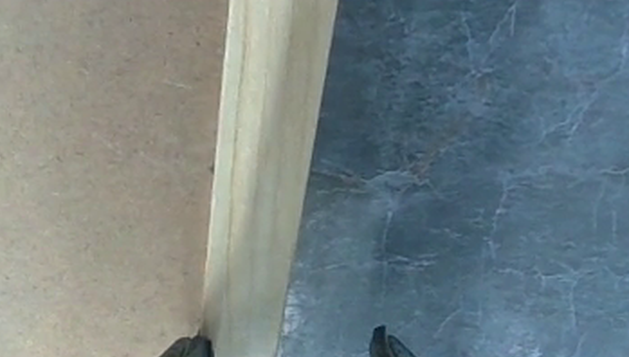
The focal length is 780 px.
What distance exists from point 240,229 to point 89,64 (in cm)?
3.8

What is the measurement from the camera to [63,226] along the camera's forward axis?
14.4 centimetres

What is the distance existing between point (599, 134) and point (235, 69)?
64 millimetres

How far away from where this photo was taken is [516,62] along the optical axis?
0.133 meters

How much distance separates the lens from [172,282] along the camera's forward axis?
15.1cm

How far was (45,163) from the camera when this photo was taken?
0.451ft

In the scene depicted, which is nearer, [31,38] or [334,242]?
[31,38]

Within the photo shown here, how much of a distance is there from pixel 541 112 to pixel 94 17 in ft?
0.249

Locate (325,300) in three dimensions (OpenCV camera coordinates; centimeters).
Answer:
(0.2, 2.5, 15.9)

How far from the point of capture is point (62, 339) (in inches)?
6.23

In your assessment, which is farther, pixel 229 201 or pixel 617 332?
pixel 617 332

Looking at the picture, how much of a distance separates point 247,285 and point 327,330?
0.088ft

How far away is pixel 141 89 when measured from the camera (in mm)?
130

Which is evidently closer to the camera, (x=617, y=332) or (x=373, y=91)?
(x=373, y=91)

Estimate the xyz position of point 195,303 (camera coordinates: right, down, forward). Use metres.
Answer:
(-0.024, 0.025, 0.153)

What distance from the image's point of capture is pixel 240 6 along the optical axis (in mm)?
121

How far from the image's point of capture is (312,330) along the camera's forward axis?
0.164 m

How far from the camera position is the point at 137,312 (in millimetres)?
154

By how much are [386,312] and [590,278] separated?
0.135 ft

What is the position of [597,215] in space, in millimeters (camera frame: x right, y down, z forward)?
(53, 7, 147)

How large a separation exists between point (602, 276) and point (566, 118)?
37mm
